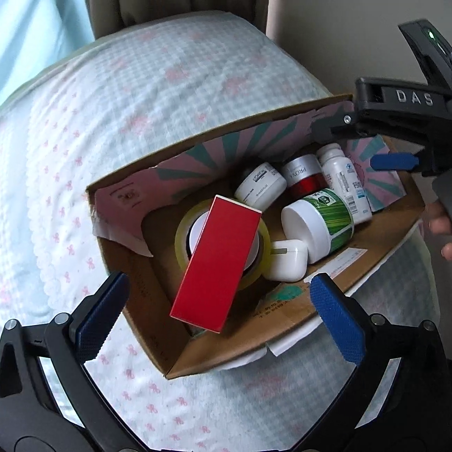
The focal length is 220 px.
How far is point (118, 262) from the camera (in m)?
0.158
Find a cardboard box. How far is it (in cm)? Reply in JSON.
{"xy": [266, 309], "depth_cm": 17.6}
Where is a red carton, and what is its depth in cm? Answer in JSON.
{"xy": [202, 303], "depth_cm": 14.7}
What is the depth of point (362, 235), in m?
0.209
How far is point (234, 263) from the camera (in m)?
0.158
